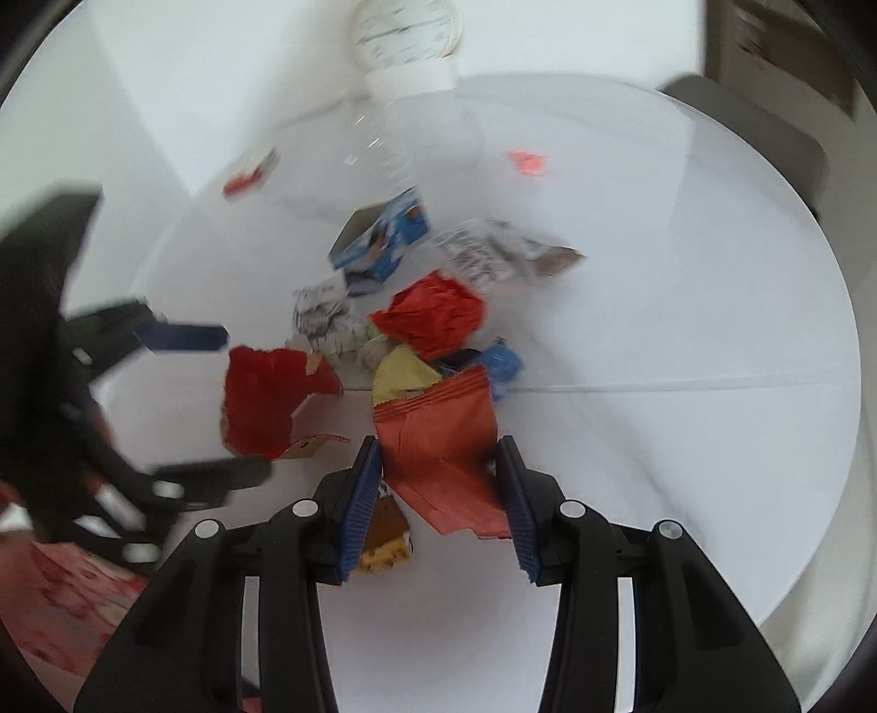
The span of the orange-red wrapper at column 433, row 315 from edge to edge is 5.2 centimeters.
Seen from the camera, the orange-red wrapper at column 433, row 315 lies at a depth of 19.1 centimeters.
